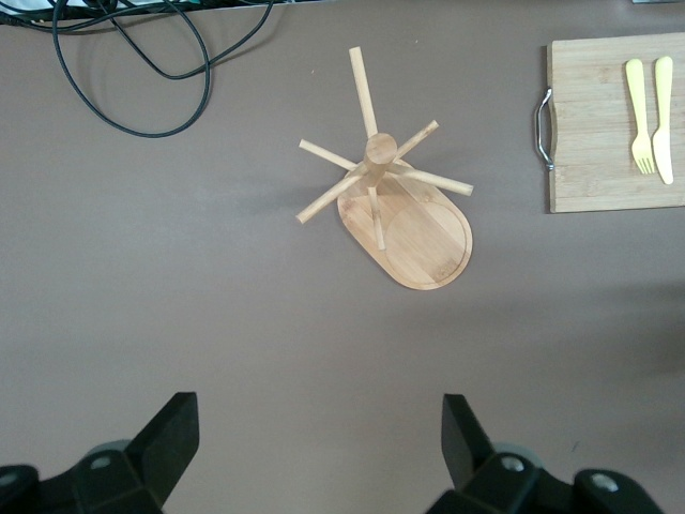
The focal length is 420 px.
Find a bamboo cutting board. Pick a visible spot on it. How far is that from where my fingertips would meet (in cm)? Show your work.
Where the fingertips would meet: at (319, 418), depth ≈ 16.4 cm
Bamboo cutting board: at (595, 176), depth ≈ 58.7 cm
Forward = object depth - fingertip depth = 58.7 - 16.4 = 42.3 cm
Right of the fingertips ≈ 36.6 cm
Down from the fingertips ≈ -18.4 cm
Total distance = √(forward² + right² + down²) = √(42.3² + 36.6² + (-18.4)²) = 58.9 cm
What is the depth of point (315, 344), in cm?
62.3
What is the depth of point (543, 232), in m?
0.609
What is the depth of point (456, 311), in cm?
61.8
